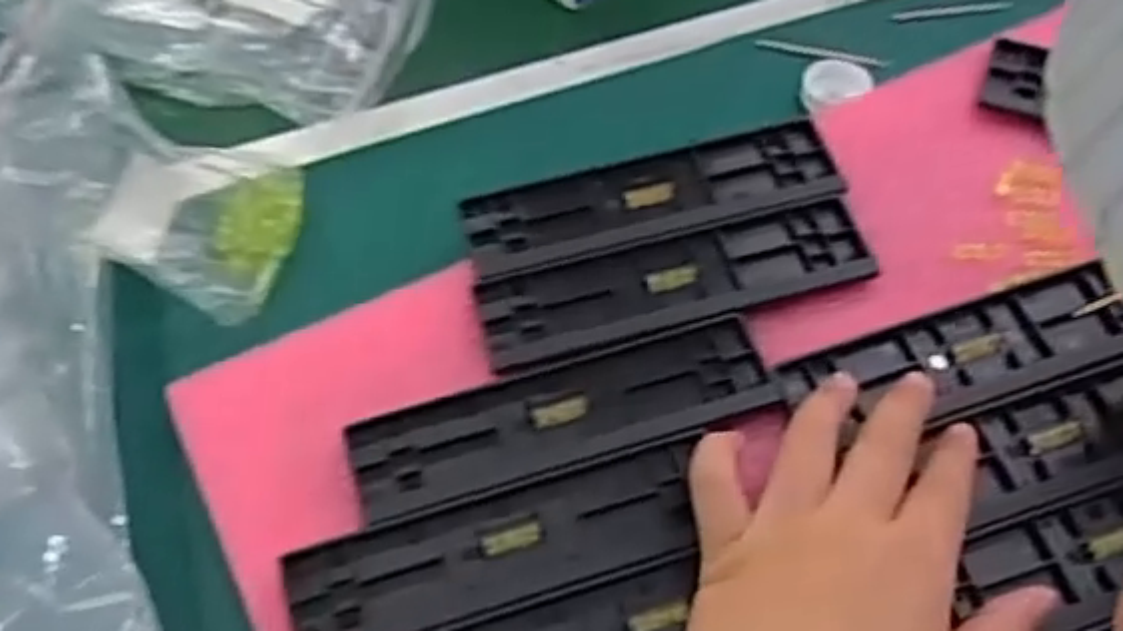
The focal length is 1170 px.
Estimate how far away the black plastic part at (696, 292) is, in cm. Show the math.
Edge pixels: (483, 330), (859, 231)
True size ≈ 15.6 cm
Size in the image = sqrt((859 - 483)^2 + (330 - 231)^2) = 389 px
Distance from the camera = focal length * true size / size in the image = 1170 * 15.6 / 389 = 46.9 cm
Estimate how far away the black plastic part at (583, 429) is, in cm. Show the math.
Edge pixels: (355, 478), (757, 354)
True size ≈ 15.8 cm
Size in the image = sqrt((757 - 355)^2 + (478 - 354)^2) = 421 px
Distance from the camera = focal length * true size / size in the image = 1170 * 15.8 / 421 = 43.9 cm
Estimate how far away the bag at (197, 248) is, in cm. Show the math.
Edge pixels: (124, 169), (286, 258)
True size ≈ 7.9 cm
Size in the image = sqrt((286 - 124)^2 + (258 - 169)^2) = 185 px
Distance from the camera = focal length * true size / size in the image = 1170 * 7.9 / 185 = 50.0 cm
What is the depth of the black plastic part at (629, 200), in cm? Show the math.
Edge pixels: (468, 241), (827, 151)
True size ≈ 15.6 cm
Size in the image = sqrt((827 - 468)^2 + (241 - 151)^2) = 370 px
Distance from the camera = focal length * true size / size in the image = 1170 * 15.6 / 370 = 49.3 cm
